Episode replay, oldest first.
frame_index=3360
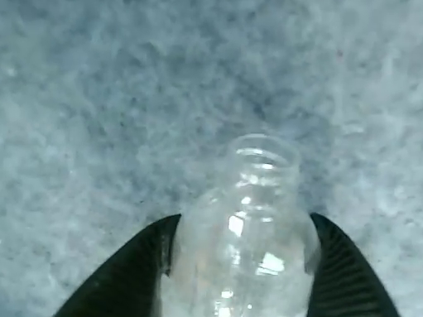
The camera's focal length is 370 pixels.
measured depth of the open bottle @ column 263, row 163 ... 10.7 centimetres
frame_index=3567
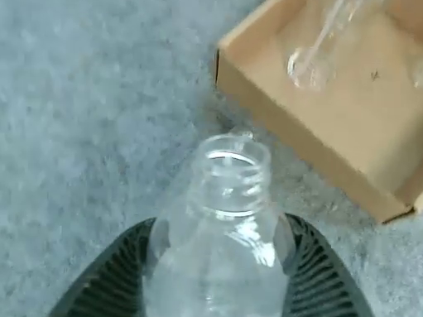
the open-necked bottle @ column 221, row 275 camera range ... 12.1 centimetres
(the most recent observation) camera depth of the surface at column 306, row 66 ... 27.7 centimetres
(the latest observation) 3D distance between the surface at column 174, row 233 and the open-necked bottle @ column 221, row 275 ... 2.1 centimetres
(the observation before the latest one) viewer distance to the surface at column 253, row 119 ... 10.4 centimetres
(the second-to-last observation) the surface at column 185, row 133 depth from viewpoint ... 11.0 centimetres
